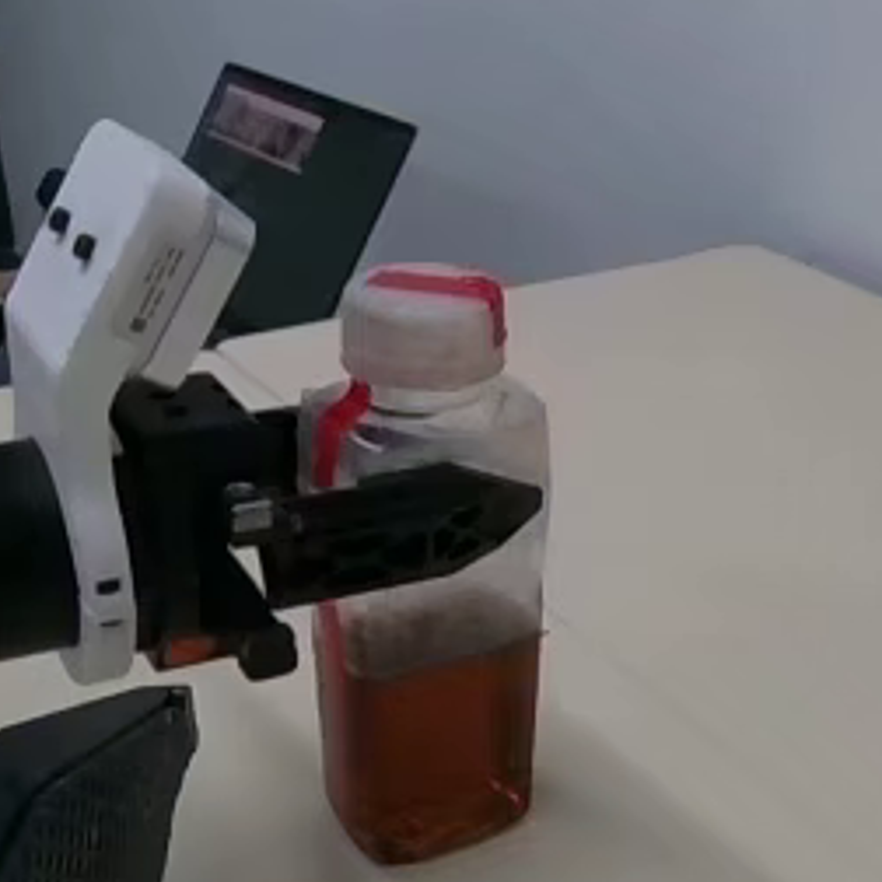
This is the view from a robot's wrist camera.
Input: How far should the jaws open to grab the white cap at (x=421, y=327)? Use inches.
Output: I'd say 1.4in.
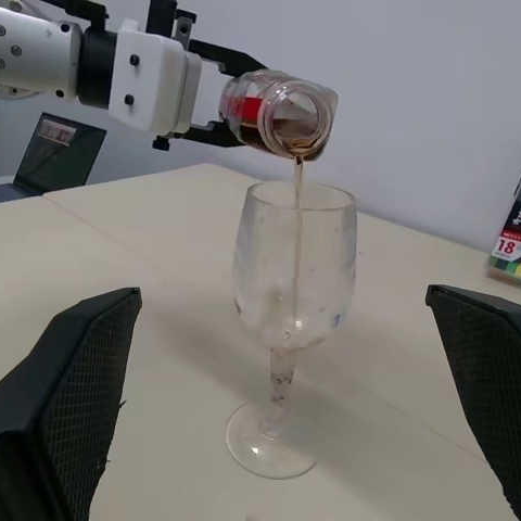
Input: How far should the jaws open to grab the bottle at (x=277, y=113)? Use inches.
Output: I'd say 1.6in.
